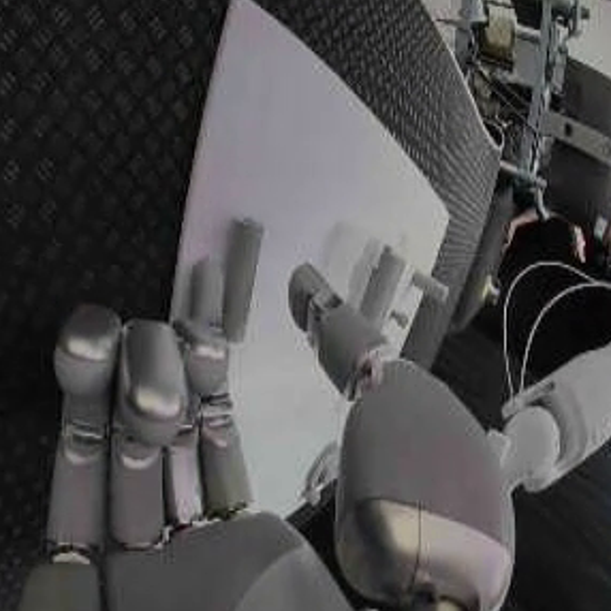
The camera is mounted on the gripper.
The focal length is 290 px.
<question>Please report the distance between the lens and the bar at 242,272. I need it in inches. Number only. Not visible? Then just say "missing".</question>
<answer>5.5</answer>
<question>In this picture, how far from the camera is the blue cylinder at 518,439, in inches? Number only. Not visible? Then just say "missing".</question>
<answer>missing</answer>
<question>Estimate depth: point 133,291. I need it in inches. Number only.</question>
<answer>4.5</answer>
